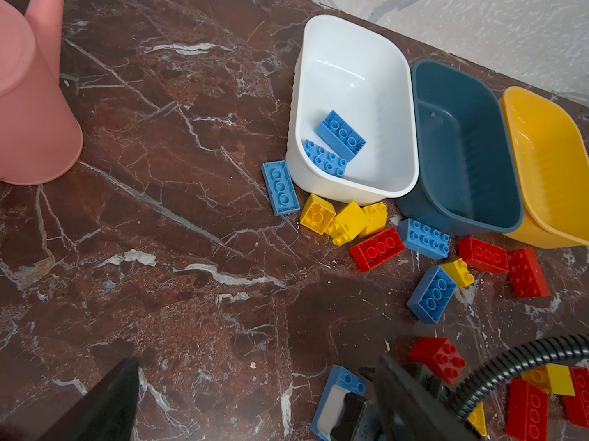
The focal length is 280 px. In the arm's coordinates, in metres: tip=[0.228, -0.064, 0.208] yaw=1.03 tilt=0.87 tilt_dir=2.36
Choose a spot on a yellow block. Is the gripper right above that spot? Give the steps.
Yellow block: at (349, 223)
Going straight down, the gripper lands at: (200, 344)
Offset right in the image ≈ 0.164 m
Offset up in the image ≈ 0.123 m
Image right, in the arm's axes = (cos(yaw), sin(yaw)) = (cos(1.03), sin(1.03)) = (0.515, 0.857)
Image up, in the arm's axes = (-sin(yaw), cos(yaw)) = (-0.857, 0.515)
Move = offset right × image right + offset up × image up = 0.164 × (0.515, 0.857) + 0.123 × (-0.857, 0.515) = (-0.021, 0.204) m
Goal = tip + move = (0.228, -0.064) + (-0.021, 0.204) = (0.207, 0.140) m
Length of the move = √((-0.021)² + 0.204²) = 0.205 m
Lined up (within 0.02 m)? 0.205 ≥ 0.02, so no
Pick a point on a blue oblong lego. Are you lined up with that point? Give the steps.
Blue oblong lego: at (434, 292)
Going straight down, the gripper lands at: (200, 344)
Offset right in the image ≈ 0.289 m
Offset up in the image ≈ 0.053 m
Image right, in the arm's axes = (cos(yaw), sin(yaw)) = (cos(1.03), sin(1.03)) = (0.515, 0.857)
Image up, in the arm's axes = (-sin(yaw), cos(yaw)) = (-0.857, 0.515)
Move = offset right × image right + offset up × image up = 0.289 × (0.515, 0.857) + 0.053 × (-0.857, 0.515) = (0.103, 0.275) m
Goal = tip + move = (0.228, -0.064) + (0.103, 0.275) = (0.331, 0.211) m
Length of the move = √(0.103² + 0.275²) = 0.294 m
Lined up (within 0.02 m)? 0.294 ≥ 0.02, so no
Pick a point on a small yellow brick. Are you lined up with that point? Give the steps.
Small yellow brick: at (319, 213)
Going straight down, the gripper lands at: (200, 344)
Offset right in the image ≈ 0.129 m
Offset up in the image ≈ 0.135 m
Image right, in the arm's axes = (cos(yaw), sin(yaw)) = (cos(1.03), sin(1.03)) = (0.515, 0.857)
Image up, in the arm's axes = (-sin(yaw), cos(yaw)) = (-0.857, 0.515)
Move = offset right × image right + offset up × image up = 0.129 × (0.515, 0.857) + 0.135 × (-0.857, 0.515) = (-0.049, 0.180) m
Goal = tip + move = (0.228, -0.064) + (-0.049, 0.180) = (0.179, 0.116) m
Length of the move = √((-0.049)² + 0.180²) = 0.187 m
Lined up (within 0.02 m)? 0.187 ≥ 0.02, so no
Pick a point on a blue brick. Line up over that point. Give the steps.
Blue brick: at (338, 134)
Going straight down, the gripper lands at: (200, 344)
Offset right in the image ≈ 0.168 m
Offset up in the image ≈ 0.247 m
Image right, in the arm's axes = (cos(yaw), sin(yaw)) = (cos(1.03), sin(1.03)) = (0.515, 0.857)
Image up, in the arm's axes = (-sin(yaw), cos(yaw)) = (-0.857, 0.515)
Move = offset right × image right + offset up × image up = 0.168 × (0.515, 0.857) + 0.247 × (-0.857, 0.515) = (-0.125, 0.271) m
Goal = tip + move = (0.228, -0.064) + (-0.125, 0.271) = (0.103, 0.207) m
Length of the move = √((-0.125)² + 0.271²) = 0.298 m
Already lined up (within 0.02 m)? 0.298 ≥ 0.02, so no
